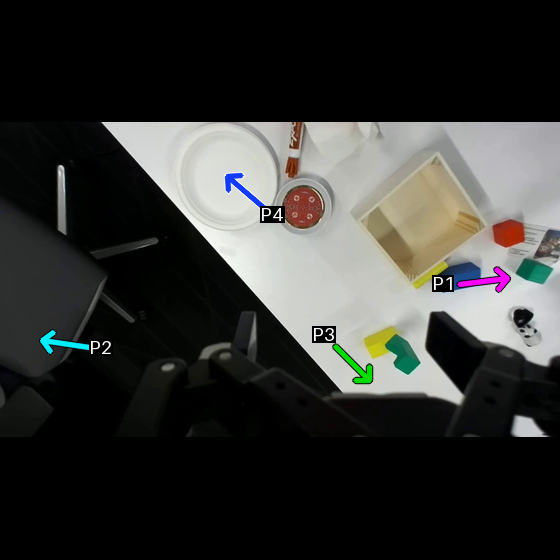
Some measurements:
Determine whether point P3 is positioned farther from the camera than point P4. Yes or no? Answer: Yes
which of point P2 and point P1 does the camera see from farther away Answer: point P2
